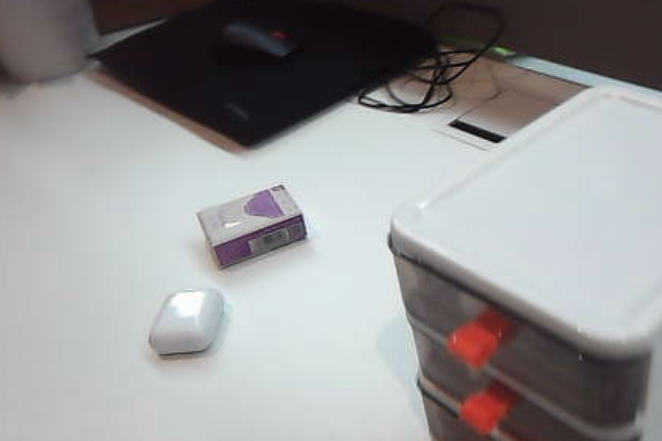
### I'm curious how wide the purple-and-white box is. Report lengths in centimetres. A rough figure will do.
7

### What is the distance between the camera and the purple-and-white box, in centimetres? A rough figure will do.
56

